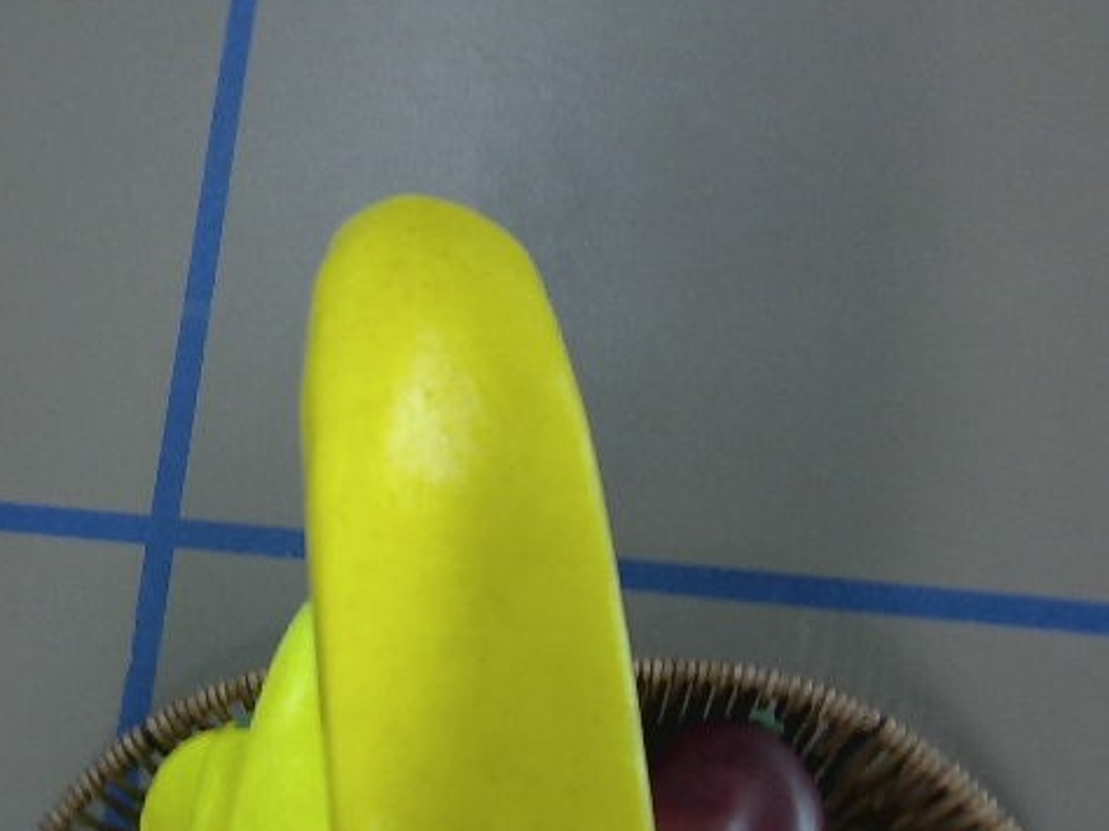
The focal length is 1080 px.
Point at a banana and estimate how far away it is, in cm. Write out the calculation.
Location: (480, 712)
Edge pixels: (320, 663), (625, 632)
Size in pixels = √((625 - 320)² + (663 - 632)²) = 307 px
True size ≈ 3.6 cm
Distance = focal length · true size / size in pixels = 1080 · 3.6 / 307 = 12.7 cm
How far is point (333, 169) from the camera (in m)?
0.387
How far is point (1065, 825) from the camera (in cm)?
32.9
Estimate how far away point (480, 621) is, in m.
0.119
